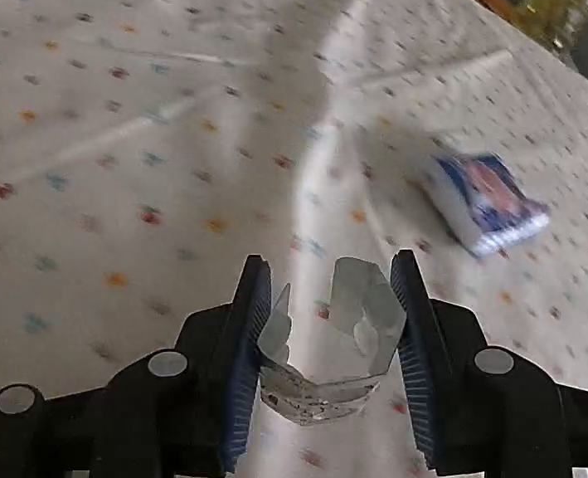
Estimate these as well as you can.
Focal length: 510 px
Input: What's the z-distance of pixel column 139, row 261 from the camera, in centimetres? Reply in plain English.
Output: The camera is separated from pixel column 139, row 261 by 17.3cm.
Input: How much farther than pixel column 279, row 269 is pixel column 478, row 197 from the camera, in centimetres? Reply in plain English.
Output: Compared with pixel column 279, row 269, pixel column 478, row 197 is farther from the lens by 4.9cm.
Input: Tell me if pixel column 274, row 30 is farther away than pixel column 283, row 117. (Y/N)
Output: Y
